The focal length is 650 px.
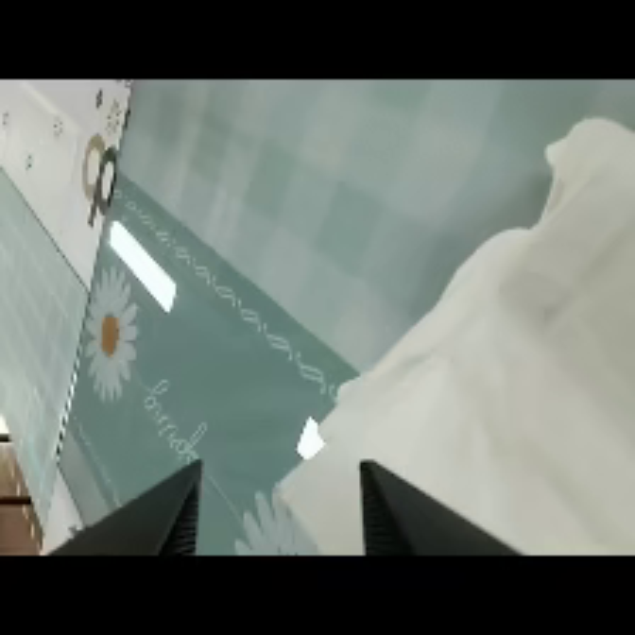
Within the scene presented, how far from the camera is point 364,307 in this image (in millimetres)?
309

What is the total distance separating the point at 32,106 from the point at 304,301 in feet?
2.127

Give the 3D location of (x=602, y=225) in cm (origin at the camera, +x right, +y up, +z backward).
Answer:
(10.6, 4.2, -21.2)

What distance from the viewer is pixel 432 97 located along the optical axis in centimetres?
27.5

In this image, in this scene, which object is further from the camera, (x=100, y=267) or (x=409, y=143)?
(x=100, y=267)

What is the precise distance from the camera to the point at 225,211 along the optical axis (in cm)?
41.9

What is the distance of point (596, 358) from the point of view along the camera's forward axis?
215mm

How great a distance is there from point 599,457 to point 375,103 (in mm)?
186

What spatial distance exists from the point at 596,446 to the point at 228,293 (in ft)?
0.828

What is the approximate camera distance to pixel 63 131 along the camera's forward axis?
28.29 inches

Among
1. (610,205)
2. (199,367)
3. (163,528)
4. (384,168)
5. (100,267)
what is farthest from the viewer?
(100,267)

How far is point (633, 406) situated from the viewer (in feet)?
0.672

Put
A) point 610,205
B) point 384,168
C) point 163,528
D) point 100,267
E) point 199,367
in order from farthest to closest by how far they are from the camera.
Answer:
point 100,267, point 199,367, point 384,168, point 610,205, point 163,528

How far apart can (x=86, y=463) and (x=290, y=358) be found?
35.2 cm

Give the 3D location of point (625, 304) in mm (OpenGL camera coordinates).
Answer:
(111, 15, -207)

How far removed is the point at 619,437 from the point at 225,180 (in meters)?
0.291

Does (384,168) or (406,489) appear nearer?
(406,489)

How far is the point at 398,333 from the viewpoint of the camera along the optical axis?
28.9cm

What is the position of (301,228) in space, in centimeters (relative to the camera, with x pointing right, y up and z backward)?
(1.4, 6.7, -35.1)

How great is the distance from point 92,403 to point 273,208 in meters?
0.333

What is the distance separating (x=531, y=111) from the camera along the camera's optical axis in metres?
0.236

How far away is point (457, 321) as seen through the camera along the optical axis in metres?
0.260

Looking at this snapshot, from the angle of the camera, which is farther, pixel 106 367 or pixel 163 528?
pixel 106 367
